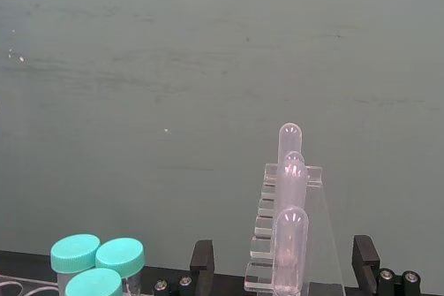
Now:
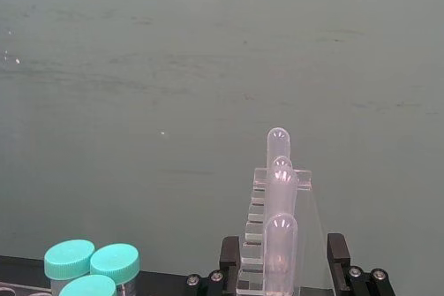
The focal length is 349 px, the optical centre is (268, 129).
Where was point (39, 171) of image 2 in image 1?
[43, 169]
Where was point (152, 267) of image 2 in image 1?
[156, 261]
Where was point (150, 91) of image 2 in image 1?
[153, 88]
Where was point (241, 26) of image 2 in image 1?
[243, 23]
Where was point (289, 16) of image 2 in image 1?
[291, 13]
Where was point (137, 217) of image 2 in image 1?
[140, 214]
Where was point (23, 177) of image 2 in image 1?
[27, 174]
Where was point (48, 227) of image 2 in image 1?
[52, 224]
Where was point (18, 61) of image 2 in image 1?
[21, 59]
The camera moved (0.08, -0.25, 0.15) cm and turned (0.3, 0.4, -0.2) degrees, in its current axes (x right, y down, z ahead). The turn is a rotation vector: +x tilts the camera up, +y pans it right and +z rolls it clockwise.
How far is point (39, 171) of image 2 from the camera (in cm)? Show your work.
Match in image 1: (43, 169)
Lens distortion: small
With the camera's turn undone = (43, 169) rotated by (-0.3, -0.4, 0.2) degrees = (39, 170)
Disparity in y = 170 - 171 = -1 px, too small to triangulate
Depth: about 80.0 cm
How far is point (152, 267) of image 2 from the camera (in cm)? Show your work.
Match in image 1: (156, 261)
Lens distortion: small
With the camera's turn undone = (156, 261) rotated by (-0.3, -0.4, 0.2) degrees = (153, 263)
Disparity in y = 263 - 267 = -4 px, too small to triangulate
Depth: about 86.0 cm
